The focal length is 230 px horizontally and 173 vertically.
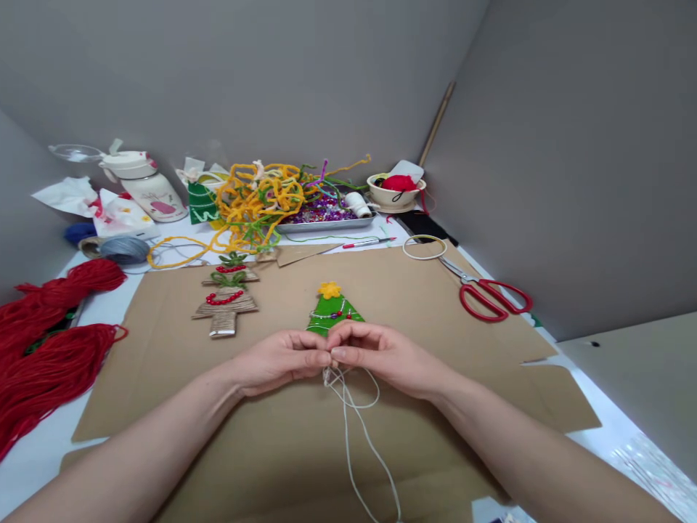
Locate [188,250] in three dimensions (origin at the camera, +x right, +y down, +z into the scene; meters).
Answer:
(-0.324, -0.030, 0.422)

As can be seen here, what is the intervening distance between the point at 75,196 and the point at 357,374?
25.64 inches

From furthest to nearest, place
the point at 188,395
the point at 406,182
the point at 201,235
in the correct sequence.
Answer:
the point at 406,182
the point at 201,235
the point at 188,395

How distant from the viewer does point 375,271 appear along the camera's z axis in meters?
0.425

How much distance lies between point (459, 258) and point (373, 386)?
33.2 cm

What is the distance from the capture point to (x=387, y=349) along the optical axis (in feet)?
0.773

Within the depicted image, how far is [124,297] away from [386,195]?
0.572 metres

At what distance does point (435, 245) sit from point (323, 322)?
1.021ft

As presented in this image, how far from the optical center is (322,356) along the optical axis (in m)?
0.219

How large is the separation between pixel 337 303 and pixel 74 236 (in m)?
0.527

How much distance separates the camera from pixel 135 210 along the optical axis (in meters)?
0.412

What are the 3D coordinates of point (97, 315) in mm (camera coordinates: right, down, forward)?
(-388, 112, 305)

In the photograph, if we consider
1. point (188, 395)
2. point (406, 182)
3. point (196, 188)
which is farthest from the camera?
point (406, 182)

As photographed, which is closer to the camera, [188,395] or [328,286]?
[188,395]

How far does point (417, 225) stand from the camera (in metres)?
0.557

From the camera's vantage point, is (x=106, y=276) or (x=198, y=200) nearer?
(x=106, y=276)

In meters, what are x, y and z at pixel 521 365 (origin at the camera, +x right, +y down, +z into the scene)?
(0.232, 0.188, 0.337)

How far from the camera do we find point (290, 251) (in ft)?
1.449

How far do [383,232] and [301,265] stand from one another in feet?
0.727

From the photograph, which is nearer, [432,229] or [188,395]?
[188,395]

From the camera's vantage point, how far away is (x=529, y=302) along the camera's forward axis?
38.9cm

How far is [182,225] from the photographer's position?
0.474 m

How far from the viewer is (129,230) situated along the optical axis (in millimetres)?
404
